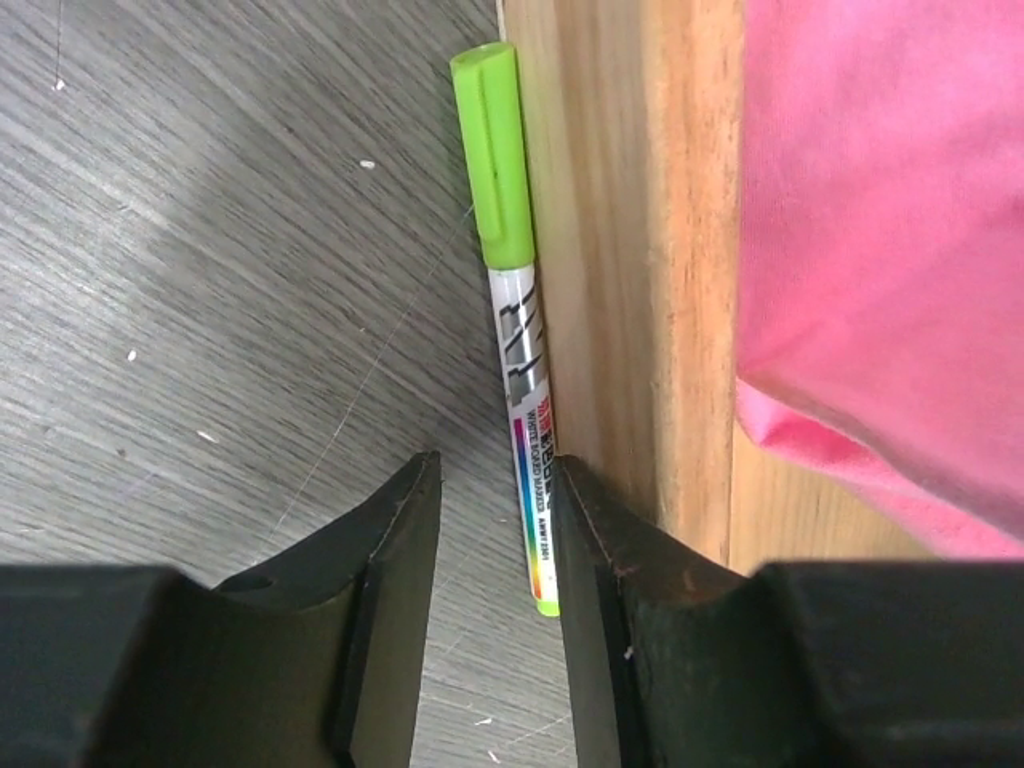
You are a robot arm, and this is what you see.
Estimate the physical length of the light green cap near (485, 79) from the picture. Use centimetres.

4.1 centimetres

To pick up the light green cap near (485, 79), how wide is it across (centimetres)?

1.1 centimetres

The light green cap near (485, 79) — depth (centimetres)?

11.3 centimetres

